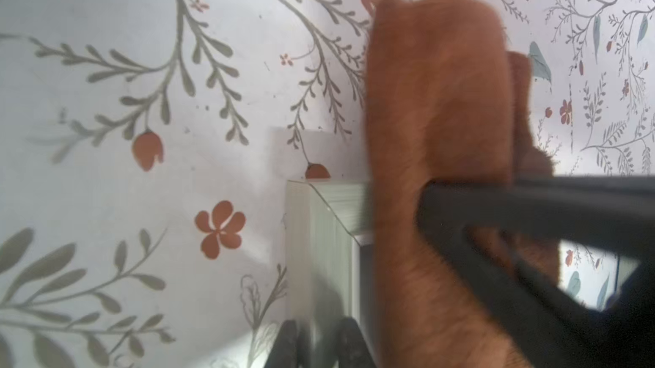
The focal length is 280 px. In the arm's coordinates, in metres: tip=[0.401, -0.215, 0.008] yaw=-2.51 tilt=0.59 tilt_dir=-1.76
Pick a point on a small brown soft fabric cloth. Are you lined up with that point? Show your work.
Small brown soft fabric cloth: at (447, 83)
Spot straight below the gripper: (314, 319)
Error right in the picture ≈ 0.037 m
Error up in the picture ≈ 0.078 m
Picture right, in the arm's axes = (cos(yaw), sin(yaw)) = (cos(-2.51), sin(-2.51)) = (-0.807, -0.590)
Picture up, in the arm's axes = (-sin(yaw), cos(yaw)) = (0.590, -0.807)
Move = error right × picture right + error up × picture up = 0.037 × (-0.807, -0.590) + 0.078 × (0.590, -0.807) = (0.016, -0.085) m
Target = tip + move = (0.401, -0.215) + (0.016, -0.085) = (0.417, -0.300) m
Length of the move = √(0.016² + (-0.085)²) = 0.086 m
Lined up (within 0.02 m)? 0.086 ≥ 0.02, so no
